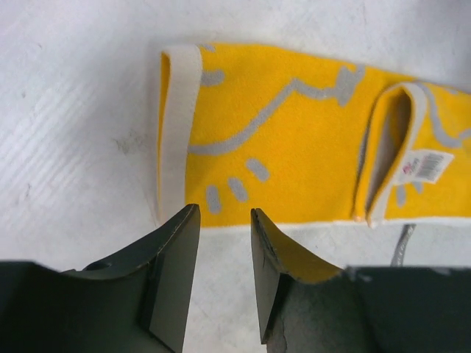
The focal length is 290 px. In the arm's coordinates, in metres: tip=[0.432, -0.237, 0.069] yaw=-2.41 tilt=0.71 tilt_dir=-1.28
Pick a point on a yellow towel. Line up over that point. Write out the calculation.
Yellow towel: at (267, 128)
Spot straight below the gripper: (205, 191)
Offset right in the image ≈ 0.045 m
Offset up in the image ≈ 0.039 m
Image right, in the arm's axes = (cos(yaw), sin(yaw)) = (cos(-2.41), sin(-2.41)) = (-0.744, -0.668)
Image up, in the arm's axes = (-sin(yaw), cos(yaw)) = (0.668, -0.744)
Move = offset right × image right + offset up × image up = 0.045 × (-0.744, -0.668) + 0.039 × (0.668, -0.744) = (-0.007, -0.059) m
Goal = tip + move = (0.432, -0.237) + (-0.007, -0.059) = (0.425, -0.296) m
Length of the move = √((-0.007)² + (-0.059)²) = 0.059 m
Lined up already (within 0.02 m)? 0.059 ≥ 0.02, so no
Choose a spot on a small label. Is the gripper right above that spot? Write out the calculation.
Small label: at (424, 165)
Spot straight below the gripper: (205, 191)
Offset right in the image ≈ 0.182 m
Offset up in the image ≈ 0.007 m
Image right, in the arm's axes = (cos(yaw), sin(yaw)) = (cos(-2.41), sin(-2.41)) = (-0.744, -0.668)
Image up, in the arm's axes = (-sin(yaw), cos(yaw)) = (0.668, -0.744)
Move = offset right × image right + offset up × image up = 0.182 × (-0.744, -0.668) + 0.007 × (0.668, -0.744) = (-0.131, -0.127) m
Goal = tip + move = (0.432, -0.237) + (-0.131, -0.127) = (0.301, -0.364) m
Length of the move = √((-0.131)² + (-0.127)²) = 0.182 m
Lined up (within 0.02 m)? 0.182 ≥ 0.02, so no
